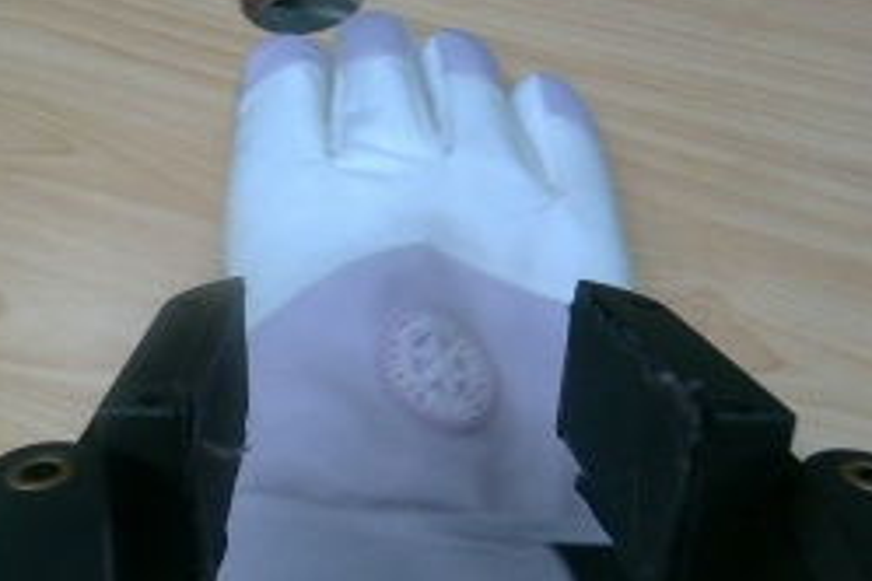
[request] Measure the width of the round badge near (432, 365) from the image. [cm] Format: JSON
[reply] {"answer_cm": 2.7}
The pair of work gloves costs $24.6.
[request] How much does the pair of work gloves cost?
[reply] The pair of work gloves costs $24.6.
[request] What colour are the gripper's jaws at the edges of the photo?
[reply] The gripper's jaws are black.
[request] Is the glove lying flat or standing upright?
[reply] Lying flat
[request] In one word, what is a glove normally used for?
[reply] Protection
